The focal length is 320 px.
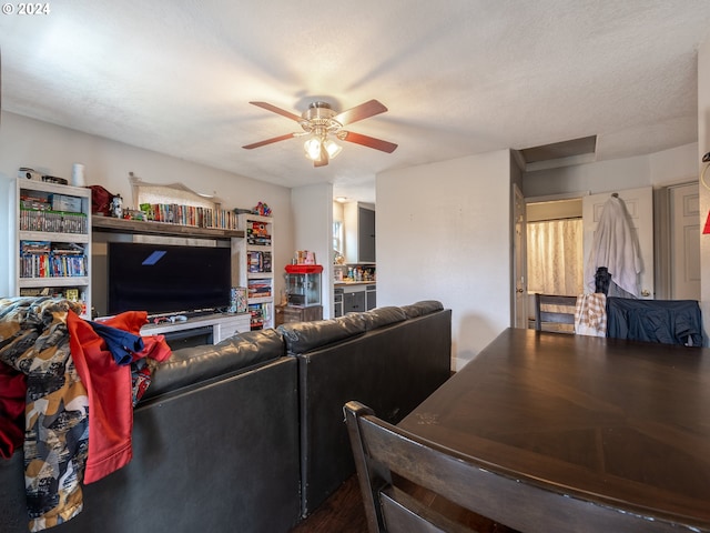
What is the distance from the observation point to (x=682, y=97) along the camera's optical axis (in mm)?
2393

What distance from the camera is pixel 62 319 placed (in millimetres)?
903

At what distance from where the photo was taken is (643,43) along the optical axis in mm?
1816

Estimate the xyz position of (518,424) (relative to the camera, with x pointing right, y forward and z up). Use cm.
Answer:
(43, 86, -42)

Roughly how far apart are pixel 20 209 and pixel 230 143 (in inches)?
68.8

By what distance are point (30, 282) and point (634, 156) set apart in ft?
19.6

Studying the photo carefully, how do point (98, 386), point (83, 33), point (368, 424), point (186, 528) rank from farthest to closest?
point (83, 33), point (186, 528), point (98, 386), point (368, 424)

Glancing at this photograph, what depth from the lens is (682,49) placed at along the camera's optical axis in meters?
1.86

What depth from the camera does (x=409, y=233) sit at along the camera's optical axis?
412cm

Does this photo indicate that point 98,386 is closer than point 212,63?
Yes

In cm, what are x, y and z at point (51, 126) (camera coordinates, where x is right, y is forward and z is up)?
(-271, 290, 125)

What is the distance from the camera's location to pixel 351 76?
6.93 ft

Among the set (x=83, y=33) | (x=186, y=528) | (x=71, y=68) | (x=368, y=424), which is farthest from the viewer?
(x=71, y=68)

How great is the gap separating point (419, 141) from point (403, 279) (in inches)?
66.5

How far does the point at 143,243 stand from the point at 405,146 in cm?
292

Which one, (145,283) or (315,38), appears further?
(145,283)

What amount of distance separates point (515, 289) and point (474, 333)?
672 mm

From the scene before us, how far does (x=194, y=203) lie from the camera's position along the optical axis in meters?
4.00

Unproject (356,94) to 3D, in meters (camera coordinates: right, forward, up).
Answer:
(0.01, 2.36, 1.25)

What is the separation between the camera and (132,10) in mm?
1577

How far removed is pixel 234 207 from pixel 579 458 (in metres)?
4.46

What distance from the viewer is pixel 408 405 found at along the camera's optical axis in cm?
227

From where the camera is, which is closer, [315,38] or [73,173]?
[315,38]
